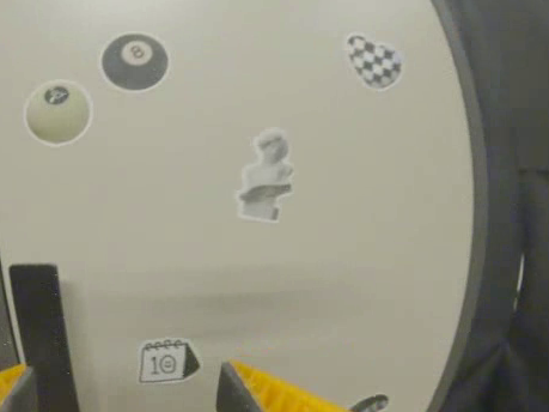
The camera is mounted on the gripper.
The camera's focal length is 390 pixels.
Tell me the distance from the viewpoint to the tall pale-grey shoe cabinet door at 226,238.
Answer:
Around 24.8 centimeters.
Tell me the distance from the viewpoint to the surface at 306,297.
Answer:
Around 26.9 centimeters.
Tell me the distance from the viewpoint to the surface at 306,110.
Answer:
Around 25.5 centimeters.
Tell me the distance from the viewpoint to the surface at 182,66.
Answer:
Around 23.0 centimeters.
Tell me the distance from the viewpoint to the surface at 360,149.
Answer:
Around 26.8 centimeters.
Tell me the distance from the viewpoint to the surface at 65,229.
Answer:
Around 21.9 centimeters.
